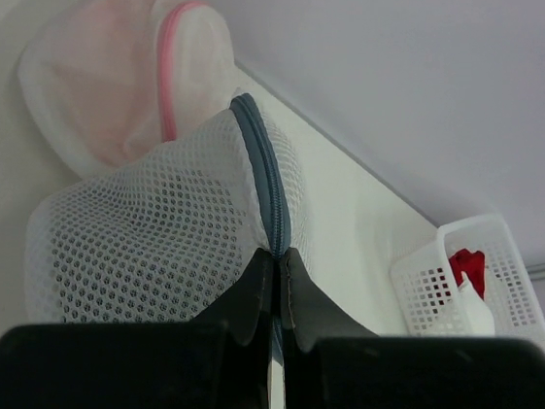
Q: Tell which is farther away: the point at (41, 191) or the point at (386, 318).
A: The point at (386, 318).
Q: Tell which is farther away: the point at (194, 253) or the point at (260, 46).
A: The point at (260, 46).
Q: Tell which is farther away: the point at (5, 222) or the point at (521, 108).
A: The point at (521, 108).
Q: Depth of the point at (505, 43) from the viewer?
A: About 444mm from the camera.
Q: Give me the direct distance from the point at (521, 108) to the point at (194, 253).
A: It comes to 543mm.
